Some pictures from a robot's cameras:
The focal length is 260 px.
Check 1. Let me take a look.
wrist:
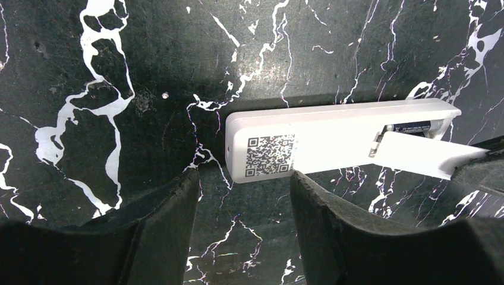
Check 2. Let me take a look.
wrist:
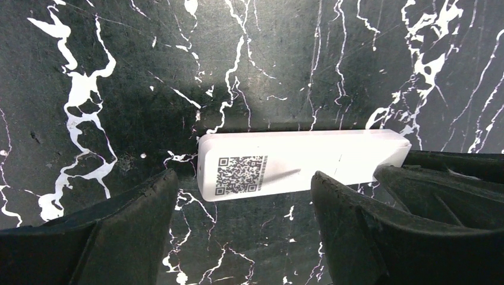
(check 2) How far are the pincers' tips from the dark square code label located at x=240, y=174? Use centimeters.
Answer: 0.6 centimeters
